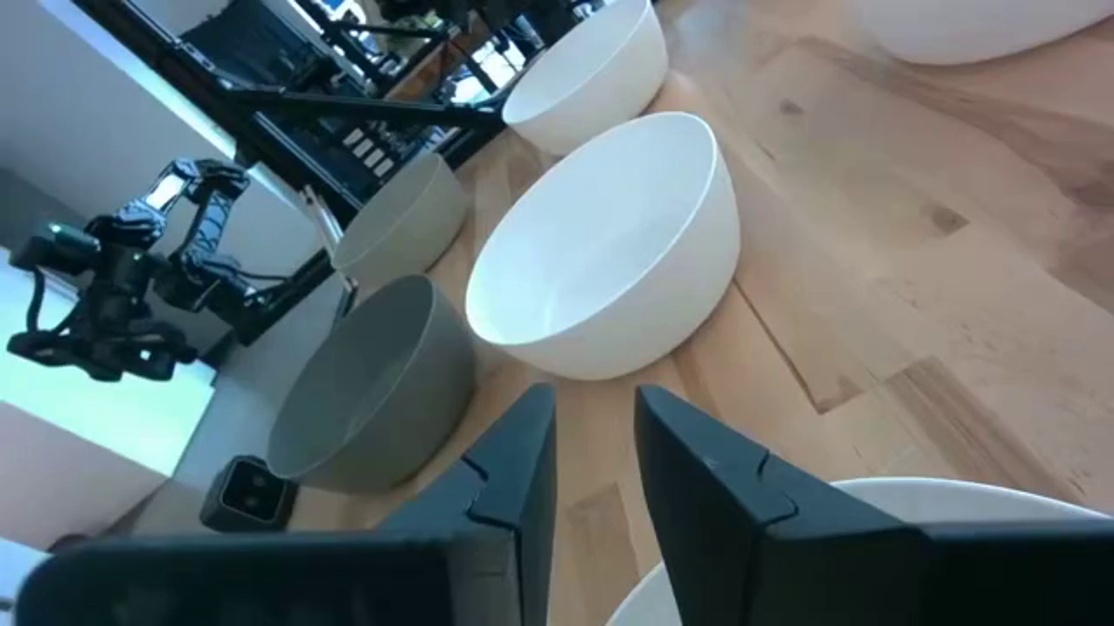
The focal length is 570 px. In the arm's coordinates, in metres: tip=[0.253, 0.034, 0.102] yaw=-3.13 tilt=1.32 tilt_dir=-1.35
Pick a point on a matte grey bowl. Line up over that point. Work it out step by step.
Matte grey bowl: at (380, 367)
Where the gripper would land: (835, 616)
Error right in the picture ≈ -0.263 m
Error up in the picture ≈ 0.247 m
Picture right, in the arm's axes = (cos(yaw), sin(yaw)) = (cos(-3.13), sin(-3.13)) = (-1.000, -0.012)
Picture up, in the arm's axes = (-sin(yaw), cos(yaw)) = (0.012, -1.000)
Move = error right · picture right + error up · picture up = -0.263 · (-1.000, -0.012) + 0.247 · (0.012, -1.000) = (0.266, -0.244) m
Goal = tip + move = (0.253, 0.034) + (0.266, -0.244) = (0.519, -0.210) m
Distance to move = √(0.266² + (-0.244)²) = 0.361 m
Lined up to begin with (within 0.02 m)? 0.361 ≥ 0.02, so no
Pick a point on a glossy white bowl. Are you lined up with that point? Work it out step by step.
Glossy white bowl: at (930, 32)
Where the gripper would land: (835, 616)
Error right in the picture ≈ 0.139 m
Error up in the picture ≈ 0.208 m
Picture right, in the arm's axes = (cos(yaw), sin(yaw)) = (cos(-3.13), sin(-3.13)) = (-1.000, -0.012)
Picture up, in the arm's axes = (-sin(yaw), cos(yaw)) = (0.012, -1.000)
Move = error right · picture right + error up · picture up = 0.139 · (-1.000, -0.012) + 0.208 · (0.012, -1.000) = (-0.137, -0.210) m
Goal = tip + move = (0.253, 0.034) + (-0.137, -0.210) = (0.116, -0.176) m
Distance to move = √((-0.137)² + (-0.210)²) = 0.251 m
Lined up (within 0.02 m)? 0.251 ≥ 0.02, so no
